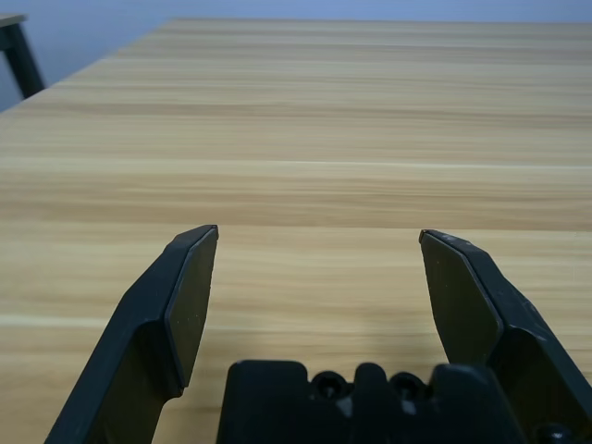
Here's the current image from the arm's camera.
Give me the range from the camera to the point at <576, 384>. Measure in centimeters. ~6.5 cm
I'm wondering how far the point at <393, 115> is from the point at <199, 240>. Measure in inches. ~13.8 in
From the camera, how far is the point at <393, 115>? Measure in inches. ~15.9 in
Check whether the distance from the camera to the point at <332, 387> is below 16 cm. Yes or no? Yes
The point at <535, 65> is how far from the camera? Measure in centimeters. ~57.7 cm
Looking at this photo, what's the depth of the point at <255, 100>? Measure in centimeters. ~44.2 cm
